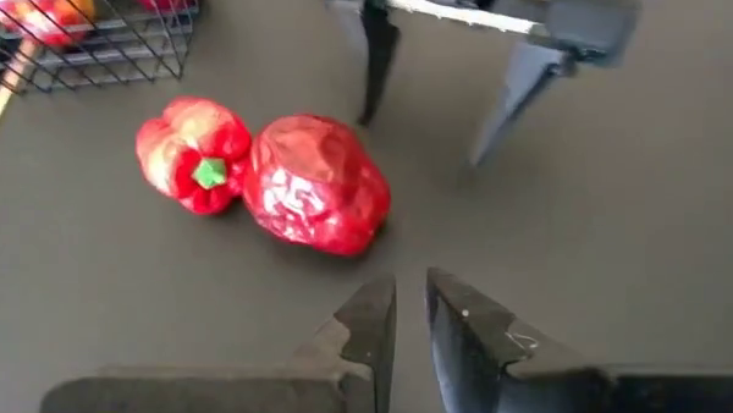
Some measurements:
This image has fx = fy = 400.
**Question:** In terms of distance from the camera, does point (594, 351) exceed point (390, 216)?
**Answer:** no

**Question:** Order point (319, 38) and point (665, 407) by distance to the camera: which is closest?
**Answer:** point (665, 407)

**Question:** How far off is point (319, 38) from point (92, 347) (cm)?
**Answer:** ~29.8 cm

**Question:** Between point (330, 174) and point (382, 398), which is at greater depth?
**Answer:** point (330, 174)

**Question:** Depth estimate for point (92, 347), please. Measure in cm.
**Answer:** ~24.5 cm

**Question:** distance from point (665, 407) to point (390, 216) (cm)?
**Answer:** ~23.1 cm

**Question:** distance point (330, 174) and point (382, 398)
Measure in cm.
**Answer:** ~14.6 cm

